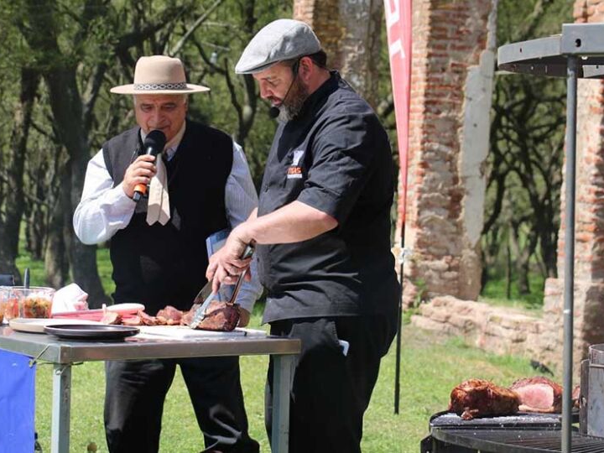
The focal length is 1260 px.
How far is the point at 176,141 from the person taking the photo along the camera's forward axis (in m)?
5.67

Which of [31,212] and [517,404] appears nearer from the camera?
[517,404]

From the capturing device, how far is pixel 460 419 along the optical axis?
491 centimetres

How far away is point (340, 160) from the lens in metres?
4.49

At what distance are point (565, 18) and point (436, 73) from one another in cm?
1041

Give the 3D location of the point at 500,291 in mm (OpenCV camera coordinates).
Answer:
(4552, 1493, 29034)

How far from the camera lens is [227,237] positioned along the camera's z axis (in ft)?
16.2

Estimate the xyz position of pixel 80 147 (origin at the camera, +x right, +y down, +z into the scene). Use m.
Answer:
(-3.50, -1.26, 19.78)

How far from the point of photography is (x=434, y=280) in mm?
14447

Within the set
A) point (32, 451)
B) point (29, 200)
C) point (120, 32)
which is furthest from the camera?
point (29, 200)

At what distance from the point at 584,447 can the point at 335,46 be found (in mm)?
9983

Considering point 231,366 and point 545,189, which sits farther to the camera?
point 545,189

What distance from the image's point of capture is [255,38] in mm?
4723

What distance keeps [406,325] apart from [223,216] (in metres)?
8.72

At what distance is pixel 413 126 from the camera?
14.2 meters

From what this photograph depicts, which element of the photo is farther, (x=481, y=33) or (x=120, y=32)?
(x=120, y=32)

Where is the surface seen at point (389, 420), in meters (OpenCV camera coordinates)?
(0.64, 1.42, 9.18)

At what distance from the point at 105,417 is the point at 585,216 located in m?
6.36

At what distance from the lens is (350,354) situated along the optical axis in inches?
183

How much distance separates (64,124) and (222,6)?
5.66 m

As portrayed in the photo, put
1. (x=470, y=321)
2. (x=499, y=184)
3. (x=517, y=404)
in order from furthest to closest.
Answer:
(x=499, y=184), (x=470, y=321), (x=517, y=404)

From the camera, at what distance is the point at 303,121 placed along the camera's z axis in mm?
4754

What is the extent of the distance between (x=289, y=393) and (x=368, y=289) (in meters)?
0.49
